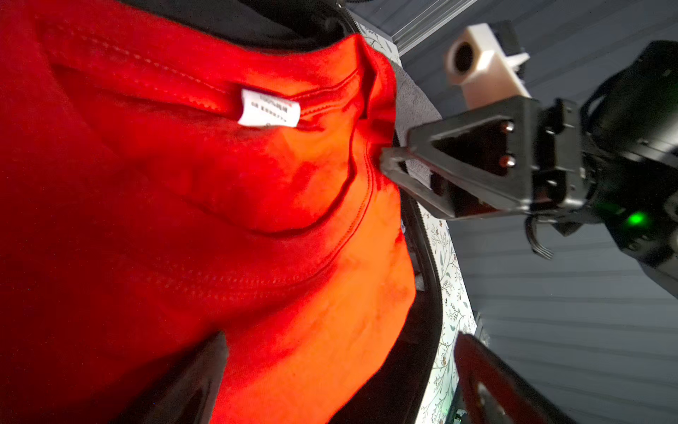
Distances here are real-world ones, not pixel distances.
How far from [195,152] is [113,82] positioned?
29 millimetres

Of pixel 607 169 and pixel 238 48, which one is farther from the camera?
pixel 607 169

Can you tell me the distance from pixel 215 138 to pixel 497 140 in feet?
0.537

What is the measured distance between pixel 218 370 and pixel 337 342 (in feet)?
0.216

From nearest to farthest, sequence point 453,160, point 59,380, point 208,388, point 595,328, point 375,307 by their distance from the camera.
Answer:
point 59,380, point 208,388, point 453,160, point 375,307, point 595,328

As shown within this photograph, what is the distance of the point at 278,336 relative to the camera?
10.0cm

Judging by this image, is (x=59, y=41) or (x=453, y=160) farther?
(x=453, y=160)

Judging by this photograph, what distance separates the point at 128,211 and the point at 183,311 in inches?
1.35

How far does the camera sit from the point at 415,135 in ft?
0.484

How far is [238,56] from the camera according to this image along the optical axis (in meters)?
0.098

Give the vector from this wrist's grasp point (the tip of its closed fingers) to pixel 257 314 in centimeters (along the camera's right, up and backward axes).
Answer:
(-3.2, 1.2, -0.2)

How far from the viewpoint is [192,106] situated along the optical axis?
8.9 centimetres

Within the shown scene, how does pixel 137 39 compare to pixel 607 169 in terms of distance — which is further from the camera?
pixel 607 169

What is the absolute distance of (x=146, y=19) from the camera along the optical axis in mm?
80

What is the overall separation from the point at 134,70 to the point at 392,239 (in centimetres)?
17.8

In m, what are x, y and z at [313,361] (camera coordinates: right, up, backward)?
(-0.013, -0.070, -0.119)

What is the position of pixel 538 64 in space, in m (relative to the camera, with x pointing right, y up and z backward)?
(0.411, 0.285, -0.488)

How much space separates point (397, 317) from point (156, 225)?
17.3 cm

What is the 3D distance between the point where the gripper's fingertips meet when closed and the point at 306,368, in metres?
0.033

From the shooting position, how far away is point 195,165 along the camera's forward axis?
8.7 cm

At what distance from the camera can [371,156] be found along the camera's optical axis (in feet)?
0.577

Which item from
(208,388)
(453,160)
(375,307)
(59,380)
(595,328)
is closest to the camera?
(59,380)

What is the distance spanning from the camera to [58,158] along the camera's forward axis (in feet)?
0.225

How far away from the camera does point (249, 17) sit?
135 millimetres

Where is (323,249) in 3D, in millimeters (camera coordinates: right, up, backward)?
(-8, -18, -122)

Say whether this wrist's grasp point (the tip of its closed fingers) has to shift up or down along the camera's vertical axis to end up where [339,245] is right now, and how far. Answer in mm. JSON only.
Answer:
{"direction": "up", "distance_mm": 33}

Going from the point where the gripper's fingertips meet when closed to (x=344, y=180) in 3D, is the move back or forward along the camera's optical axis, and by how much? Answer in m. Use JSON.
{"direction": "forward", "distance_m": 0.052}
